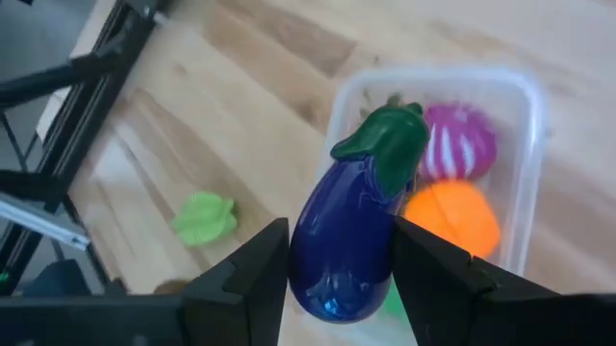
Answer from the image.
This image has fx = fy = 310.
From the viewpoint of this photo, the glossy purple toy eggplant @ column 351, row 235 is 3.5 inches away.
